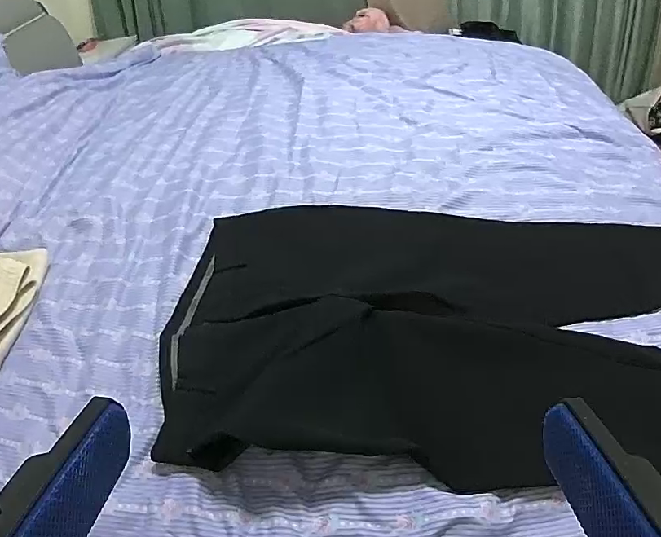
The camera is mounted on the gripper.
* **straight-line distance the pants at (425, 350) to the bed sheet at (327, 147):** 55 centimetres
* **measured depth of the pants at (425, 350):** 58 centimetres
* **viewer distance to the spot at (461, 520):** 44 centimetres
